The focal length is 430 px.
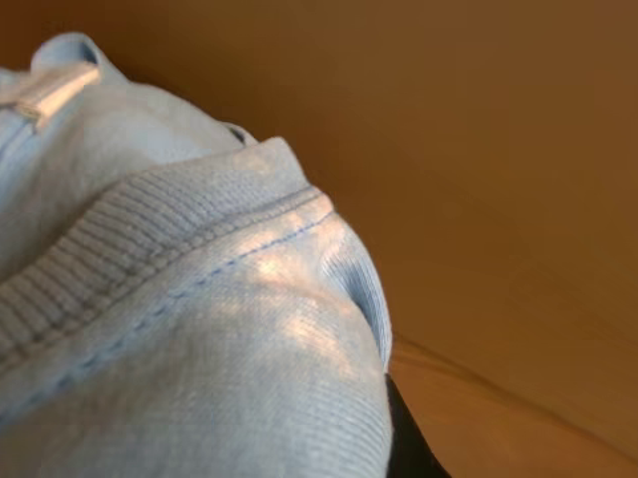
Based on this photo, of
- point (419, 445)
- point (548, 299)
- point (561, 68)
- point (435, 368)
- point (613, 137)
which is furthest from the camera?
point (435, 368)

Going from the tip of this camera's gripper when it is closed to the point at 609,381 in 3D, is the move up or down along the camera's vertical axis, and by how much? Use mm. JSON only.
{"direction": "down", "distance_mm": 125}

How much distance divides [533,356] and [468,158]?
0.300 metres

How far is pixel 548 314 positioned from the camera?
1.229 feet

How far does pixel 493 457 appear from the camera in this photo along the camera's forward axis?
1.634ft

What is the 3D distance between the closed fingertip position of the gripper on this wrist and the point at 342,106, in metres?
0.186

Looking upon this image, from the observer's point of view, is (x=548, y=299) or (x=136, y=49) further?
(x=548, y=299)

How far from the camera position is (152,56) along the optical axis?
252mm

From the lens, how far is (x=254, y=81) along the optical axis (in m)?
0.248

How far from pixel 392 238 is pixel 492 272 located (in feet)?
0.286

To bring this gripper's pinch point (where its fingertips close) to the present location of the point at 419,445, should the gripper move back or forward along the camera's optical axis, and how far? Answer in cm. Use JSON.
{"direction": "back", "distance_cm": 3.3}

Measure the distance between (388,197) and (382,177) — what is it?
20 millimetres

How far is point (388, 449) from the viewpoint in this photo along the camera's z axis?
6.1 centimetres

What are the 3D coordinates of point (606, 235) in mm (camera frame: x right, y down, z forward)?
(195, -2, 281)

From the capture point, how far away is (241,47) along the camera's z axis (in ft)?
0.764

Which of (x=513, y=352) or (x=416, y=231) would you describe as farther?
(x=513, y=352)

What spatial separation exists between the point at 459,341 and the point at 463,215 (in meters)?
0.218

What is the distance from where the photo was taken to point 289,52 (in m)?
0.227

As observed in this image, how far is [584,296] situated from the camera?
13.42 inches

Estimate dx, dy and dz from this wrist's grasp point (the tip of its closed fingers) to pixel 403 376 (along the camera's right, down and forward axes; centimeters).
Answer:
(9.0, 11.9, 37.9)

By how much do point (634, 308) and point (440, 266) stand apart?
163mm

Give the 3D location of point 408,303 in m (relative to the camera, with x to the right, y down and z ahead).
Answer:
(0.089, 0.063, 0.422)

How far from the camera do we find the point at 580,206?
0.264 meters

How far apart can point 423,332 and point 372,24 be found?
0.344 m

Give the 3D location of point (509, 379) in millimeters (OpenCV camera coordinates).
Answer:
(232, 171, 512)

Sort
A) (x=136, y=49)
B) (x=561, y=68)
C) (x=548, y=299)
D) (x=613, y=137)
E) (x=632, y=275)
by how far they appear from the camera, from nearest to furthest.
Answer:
(x=561, y=68)
(x=613, y=137)
(x=136, y=49)
(x=632, y=275)
(x=548, y=299)

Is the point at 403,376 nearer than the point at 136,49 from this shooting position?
No
